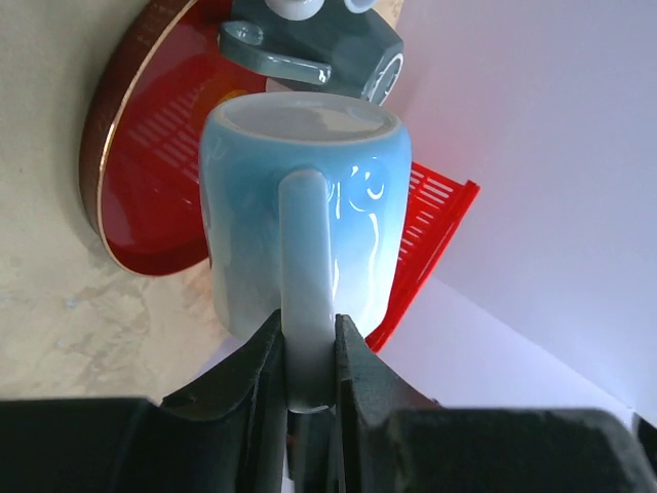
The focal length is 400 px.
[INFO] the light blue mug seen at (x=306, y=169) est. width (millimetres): 74
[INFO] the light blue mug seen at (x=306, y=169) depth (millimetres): 122
